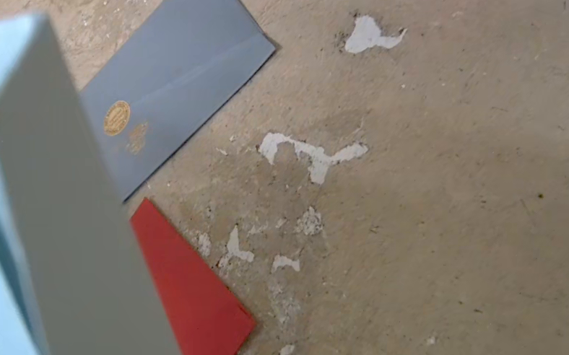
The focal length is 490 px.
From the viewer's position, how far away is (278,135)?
0.889 ft

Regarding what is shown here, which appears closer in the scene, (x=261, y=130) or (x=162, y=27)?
(x=261, y=130)

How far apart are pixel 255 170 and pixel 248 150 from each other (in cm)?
1.4

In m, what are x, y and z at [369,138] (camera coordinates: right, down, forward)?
(0.040, -0.017, 0.247)

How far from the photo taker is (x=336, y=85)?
10.44 inches

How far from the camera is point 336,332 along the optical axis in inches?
8.81

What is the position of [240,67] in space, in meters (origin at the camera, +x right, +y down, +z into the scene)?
(-0.028, -0.062, 0.296)

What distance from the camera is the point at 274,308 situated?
0.240 metres

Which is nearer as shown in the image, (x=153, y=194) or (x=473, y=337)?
(x=473, y=337)

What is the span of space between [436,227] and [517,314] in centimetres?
4.4

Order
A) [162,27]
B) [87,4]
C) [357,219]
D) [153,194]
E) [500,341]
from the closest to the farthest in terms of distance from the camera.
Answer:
1. [500,341]
2. [357,219]
3. [153,194]
4. [162,27]
5. [87,4]

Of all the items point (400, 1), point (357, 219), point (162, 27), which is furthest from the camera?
point (162, 27)

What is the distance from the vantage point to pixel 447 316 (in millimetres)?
207

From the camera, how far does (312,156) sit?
0.258 m

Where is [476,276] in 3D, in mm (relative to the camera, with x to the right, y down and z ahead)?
(77, 38, 207)

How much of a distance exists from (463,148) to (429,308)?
0.067 m

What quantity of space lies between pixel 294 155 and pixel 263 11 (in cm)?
9.6

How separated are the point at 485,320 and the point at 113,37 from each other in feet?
1.014

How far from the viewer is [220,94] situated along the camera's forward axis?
0.973ft

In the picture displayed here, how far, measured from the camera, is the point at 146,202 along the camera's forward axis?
0.970ft

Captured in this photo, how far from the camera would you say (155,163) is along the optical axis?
0.303 metres

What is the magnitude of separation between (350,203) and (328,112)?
1.92 inches
